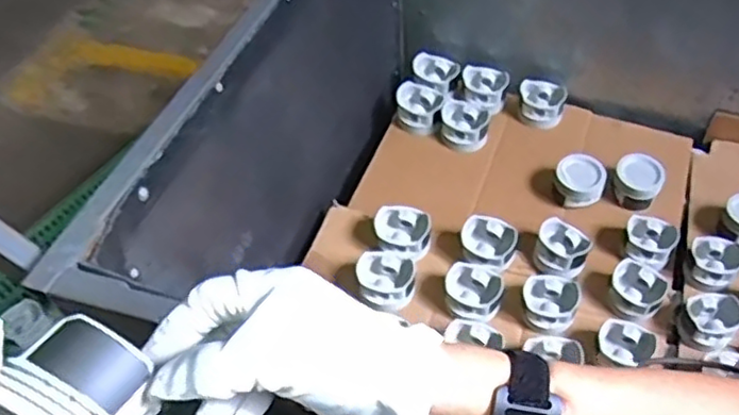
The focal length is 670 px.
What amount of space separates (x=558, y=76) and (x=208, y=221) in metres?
0.664

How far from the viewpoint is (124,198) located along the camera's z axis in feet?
1.997

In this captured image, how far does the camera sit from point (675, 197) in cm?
110.9

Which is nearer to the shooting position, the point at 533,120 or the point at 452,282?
the point at 452,282

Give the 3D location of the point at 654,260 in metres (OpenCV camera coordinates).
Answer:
(0.406, 0.072, 0.896)

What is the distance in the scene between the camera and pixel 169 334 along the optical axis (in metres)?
0.360

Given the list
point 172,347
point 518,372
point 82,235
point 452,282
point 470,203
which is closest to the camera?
point 518,372

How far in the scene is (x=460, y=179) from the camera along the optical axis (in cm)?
104.5

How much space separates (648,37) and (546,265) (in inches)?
16.51

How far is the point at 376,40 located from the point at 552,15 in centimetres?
27.8

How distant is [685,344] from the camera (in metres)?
0.820

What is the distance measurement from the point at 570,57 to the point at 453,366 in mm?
903

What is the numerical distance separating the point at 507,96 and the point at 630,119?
0.766 feet

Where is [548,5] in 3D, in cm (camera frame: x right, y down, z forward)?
(28.4, -31.2, 105.8)

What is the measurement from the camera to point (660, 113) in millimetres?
1123

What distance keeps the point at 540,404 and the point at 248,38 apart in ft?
1.724

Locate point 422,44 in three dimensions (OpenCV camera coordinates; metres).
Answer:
(0.098, -0.268, 1.167)

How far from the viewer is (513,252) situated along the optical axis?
0.914 m

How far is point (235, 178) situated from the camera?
0.770 metres

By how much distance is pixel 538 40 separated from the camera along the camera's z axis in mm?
1112

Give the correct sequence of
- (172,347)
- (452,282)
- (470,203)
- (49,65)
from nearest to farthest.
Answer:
(172,347)
(452,282)
(470,203)
(49,65)

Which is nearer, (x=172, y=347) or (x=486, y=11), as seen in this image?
(x=172, y=347)

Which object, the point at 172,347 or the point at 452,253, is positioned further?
the point at 452,253
